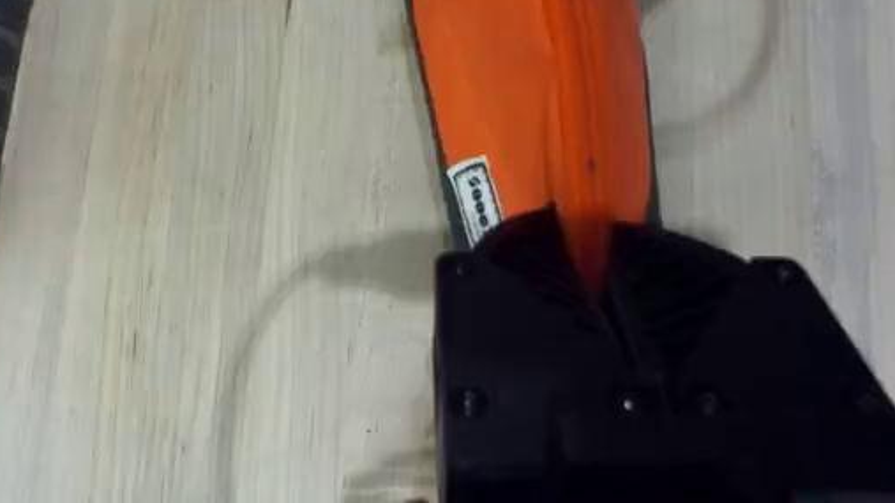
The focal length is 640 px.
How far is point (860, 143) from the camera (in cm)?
25.9
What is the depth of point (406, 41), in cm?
29.6
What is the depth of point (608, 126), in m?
0.184
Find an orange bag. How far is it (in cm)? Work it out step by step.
Position in the image: (525, 16)
Endpoints: (427, 91), (643, 56)
Span in pixels = sqrt((643 - 427)^2 + (91 - 56)^2) = 219 px
Actual span: about 7.0 cm
Distance from the camera = focal length * actual span / span in pixels = 640 * 7.0 / 219 = 20.5 cm
